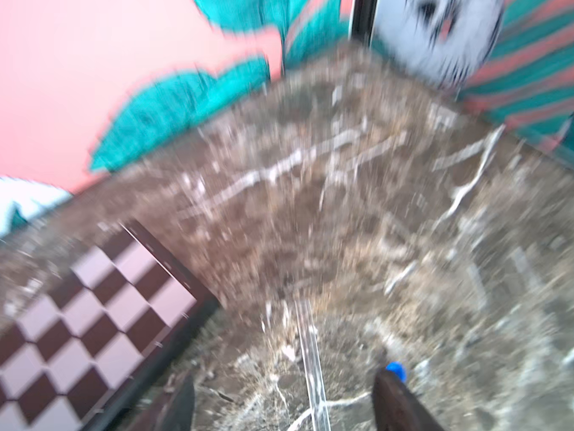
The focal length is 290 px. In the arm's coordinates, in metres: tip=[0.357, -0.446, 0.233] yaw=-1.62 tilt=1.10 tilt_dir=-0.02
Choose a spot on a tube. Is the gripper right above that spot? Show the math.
Tube: at (314, 394)
Spot straight below the gripper: (294, 420)
Error right in the image ≈ 0.019 m
Error up in the image ≈ 0.018 m
Image right, in the arm's axes = (cos(yaw), sin(yaw)) = (cos(-1.62), sin(-1.62)) = (-0.049, -0.999)
Image up, in the arm's axes = (-sin(yaw), cos(yaw)) = (0.999, -0.049)
Move = error right × image right + error up × image up = 0.019 × (-0.049, -0.999) + 0.018 × (0.999, -0.049) = (0.017, -0.020) m
Target = tip + move = (0.357, -0.446) + (0.017, -0.020) = (0.374, -0.466) m
Distance to move = √(0.017² + (-0.020)²) = 0.026 m
Lined up (within 0.02 m)? 0.026 ≥ 0.02, so no
